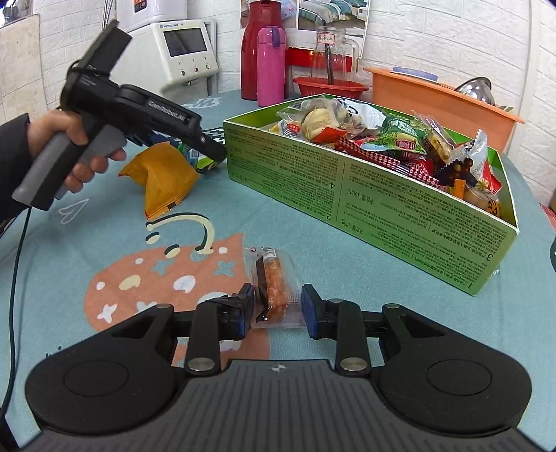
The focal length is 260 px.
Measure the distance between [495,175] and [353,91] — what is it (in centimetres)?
35.8

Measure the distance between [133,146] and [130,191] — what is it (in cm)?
16.3

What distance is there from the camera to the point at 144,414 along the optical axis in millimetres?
36

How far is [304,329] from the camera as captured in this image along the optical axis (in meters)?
0.136

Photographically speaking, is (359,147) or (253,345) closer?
(253,345)

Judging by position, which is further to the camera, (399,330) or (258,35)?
(258,35)

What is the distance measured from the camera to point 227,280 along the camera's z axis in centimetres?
16.8

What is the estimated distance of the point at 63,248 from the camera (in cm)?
18.5

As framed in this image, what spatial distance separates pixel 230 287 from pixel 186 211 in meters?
0.099

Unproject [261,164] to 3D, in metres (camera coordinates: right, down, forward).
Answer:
(-0.016, -0.056, 0.227)

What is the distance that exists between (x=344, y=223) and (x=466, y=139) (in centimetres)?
21.0

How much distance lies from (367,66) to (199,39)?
0.502 meters

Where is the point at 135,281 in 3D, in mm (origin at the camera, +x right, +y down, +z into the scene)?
(-103, 39, 163)

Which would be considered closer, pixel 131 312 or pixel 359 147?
pixel 131 312

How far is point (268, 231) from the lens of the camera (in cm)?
20.7

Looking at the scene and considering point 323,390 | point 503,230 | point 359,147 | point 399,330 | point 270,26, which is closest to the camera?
point 323,390

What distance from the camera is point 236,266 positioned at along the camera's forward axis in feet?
0.583

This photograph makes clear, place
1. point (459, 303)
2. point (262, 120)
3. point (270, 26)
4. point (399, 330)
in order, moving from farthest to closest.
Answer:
point (270, 26)
point (262, 120)
point (459, 303)
point (399, 330)

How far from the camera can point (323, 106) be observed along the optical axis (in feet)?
0.688

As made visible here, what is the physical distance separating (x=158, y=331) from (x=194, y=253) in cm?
12.2

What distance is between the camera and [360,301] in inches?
6.11

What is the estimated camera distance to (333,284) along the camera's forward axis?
0.166 meters

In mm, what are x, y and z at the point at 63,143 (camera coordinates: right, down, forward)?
(-167, -65, 141)
